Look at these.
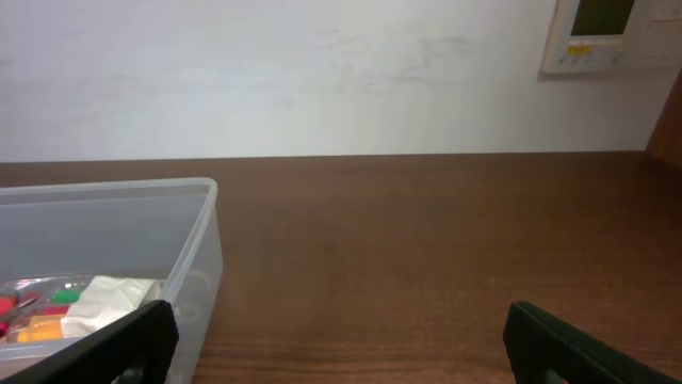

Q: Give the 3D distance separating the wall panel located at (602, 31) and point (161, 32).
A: around 27.0 in
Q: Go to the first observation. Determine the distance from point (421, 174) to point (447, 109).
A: around 5.2 in
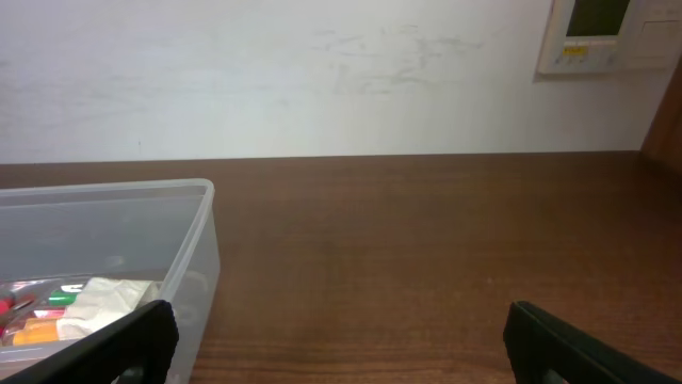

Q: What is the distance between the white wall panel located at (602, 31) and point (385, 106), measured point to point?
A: around 13.8 in
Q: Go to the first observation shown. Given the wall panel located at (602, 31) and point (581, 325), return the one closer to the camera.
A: point (581, 325)
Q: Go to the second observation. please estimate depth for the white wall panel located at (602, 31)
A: around 21.0 in
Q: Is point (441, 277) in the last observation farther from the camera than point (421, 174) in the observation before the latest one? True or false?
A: false
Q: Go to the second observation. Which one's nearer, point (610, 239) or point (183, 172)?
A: point (610, 239)
